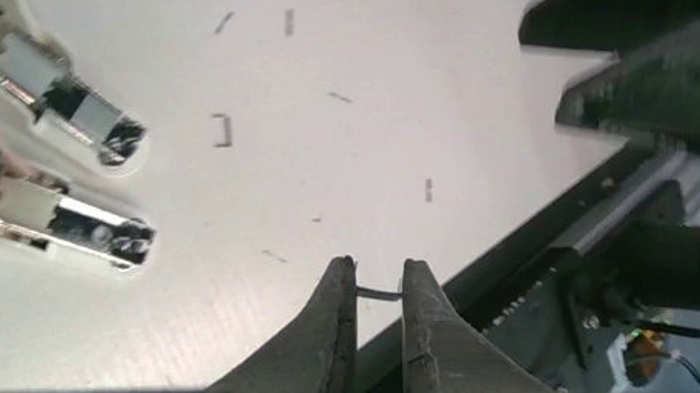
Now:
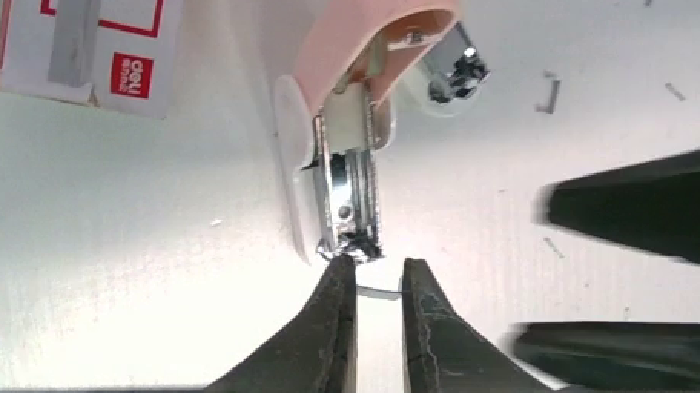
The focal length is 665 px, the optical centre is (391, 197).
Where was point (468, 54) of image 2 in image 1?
[121, 119]
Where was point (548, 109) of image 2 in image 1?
[227, 143]
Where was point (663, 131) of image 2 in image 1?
[342, 132]
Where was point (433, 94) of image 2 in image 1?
[104, 160]
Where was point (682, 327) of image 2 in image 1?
moved
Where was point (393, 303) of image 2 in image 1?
[135, 349]
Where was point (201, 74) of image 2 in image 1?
out of view
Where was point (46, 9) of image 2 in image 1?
out of view
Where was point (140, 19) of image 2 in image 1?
out of view
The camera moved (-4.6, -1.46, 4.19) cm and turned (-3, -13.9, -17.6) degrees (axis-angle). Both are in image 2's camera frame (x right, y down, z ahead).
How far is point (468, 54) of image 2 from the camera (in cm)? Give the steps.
In image 1: (121, 119)
Lens distortion: small
Corrected for the turn = (121, 119) rotated by (3, 13.9, 17.6) degrees = (330, 39)
Disparity in x = 330 - 468 = -138 px
Pixels from centre = 330 - 391 = -61 px
Depth = (focal length · move right - pixels from centre · move ahead) / disparity = (665 · (-4.6) - (-61) · 4.19) / (-138) = (-3059 - (-255.59)) / (-138) = -2803.41 / (-138) = 20.3 cm
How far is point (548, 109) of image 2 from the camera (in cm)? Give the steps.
In image 1: (227, 143)
Lens distortion: small
Corrected for the turn = (227, 143) rotated by (3, 13.9, 17.6) degrees = (417, 88)
Disparity in x = 417 - 548 = -131 px
Pixels from centre = 417 - 391 = 26 px
Depth = (focal length · move right - pixels from centre · move ahead) / disparity = (665 · (-4.6) - 26 · 4.19) / (-131) = (-3059 - 108.94) / (-131) = -3167.94 / (-131) = 24.2 cm
